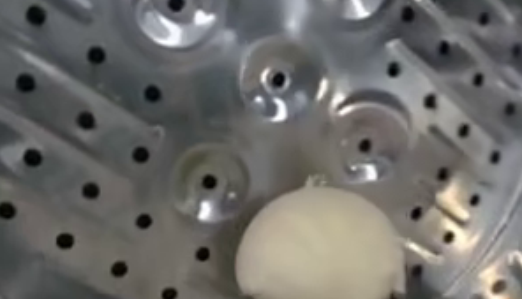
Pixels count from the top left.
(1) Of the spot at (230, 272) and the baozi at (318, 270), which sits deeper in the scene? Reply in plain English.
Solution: Depth comparison of the spot at (230, 272) and the baozi at (318, 270): the farther is the spot at (230, 272).
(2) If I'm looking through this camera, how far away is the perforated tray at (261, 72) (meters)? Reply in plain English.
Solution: The camera sees the perforated tray at (261, 72) at a depth of 0.238 meters.
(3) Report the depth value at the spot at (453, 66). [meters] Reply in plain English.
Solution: Seen from the camera, the spot at (453, 66) lies at a depth of 0.264 meters.
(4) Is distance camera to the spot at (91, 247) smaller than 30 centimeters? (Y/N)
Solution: Y
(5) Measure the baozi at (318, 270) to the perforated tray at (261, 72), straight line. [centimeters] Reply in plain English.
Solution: The actual distance between the baozi at (318, 270) and the perforated tray at (261, 72) is close to 8.2 centimeters.
